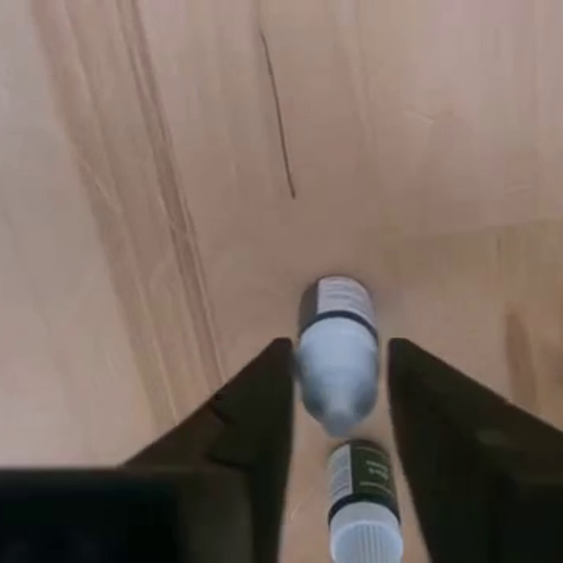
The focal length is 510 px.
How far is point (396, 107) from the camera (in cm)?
11.2
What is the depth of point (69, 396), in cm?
14.3
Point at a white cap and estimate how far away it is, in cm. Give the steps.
Pixel: (368, 541)
Edges: (330, 532), (399, 532)
Apparent size = 399 - 330 = 69 px
Real size ≈ 1.7 cm
Depth = focal length × real size / apparent size = 510 × 1.7 / 69 = 12.6 cm
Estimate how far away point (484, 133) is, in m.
0.114
